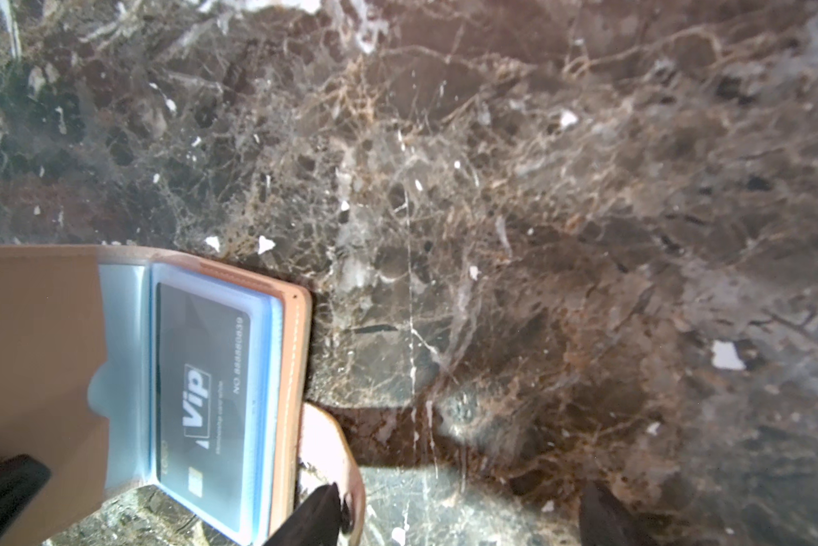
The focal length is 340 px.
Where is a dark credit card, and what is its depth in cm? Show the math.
Location: (203, 365)
Edges: (203, 298), (203, 510)
Apparent size = 510 − 298 = 212 px
Actual size ≈ 8.4 cm
Distance = focal length × actual size ÷ apparent size = 340 × 8.4 ÷ 212 = 13.5 cm
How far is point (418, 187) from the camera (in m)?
0.10
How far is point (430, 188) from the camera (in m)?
0.10
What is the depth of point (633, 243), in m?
0.09
